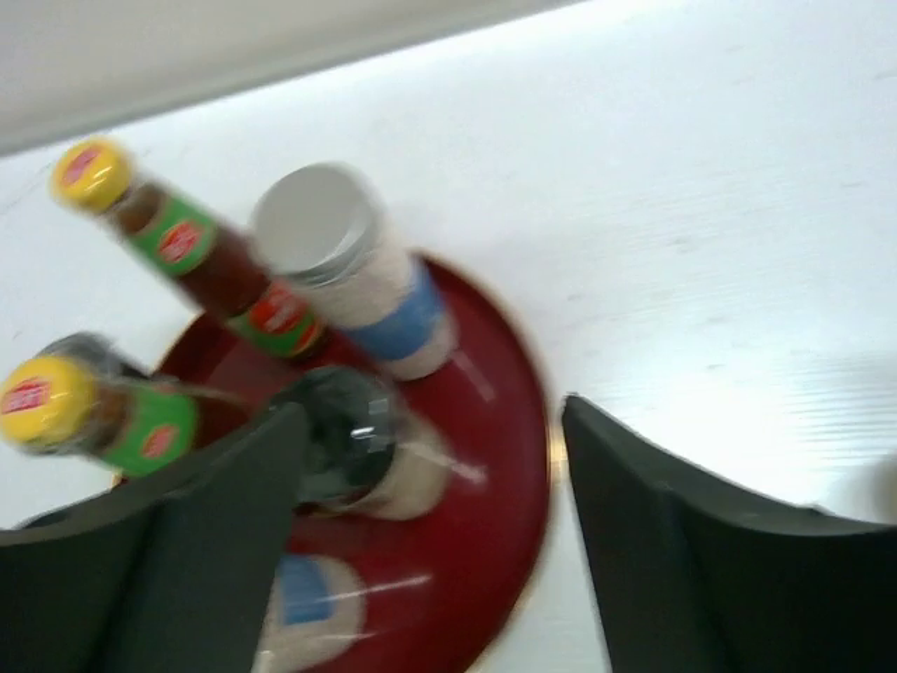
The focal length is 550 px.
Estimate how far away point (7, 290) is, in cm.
51.5
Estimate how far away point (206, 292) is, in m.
0.30
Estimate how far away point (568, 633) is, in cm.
29.3
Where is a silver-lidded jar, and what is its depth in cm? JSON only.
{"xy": [323, 234], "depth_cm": 23.6}
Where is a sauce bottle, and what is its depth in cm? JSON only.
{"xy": [173, 232], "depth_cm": 26.4}
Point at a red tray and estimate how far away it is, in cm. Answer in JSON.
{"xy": [446, 574], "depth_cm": 31.7}
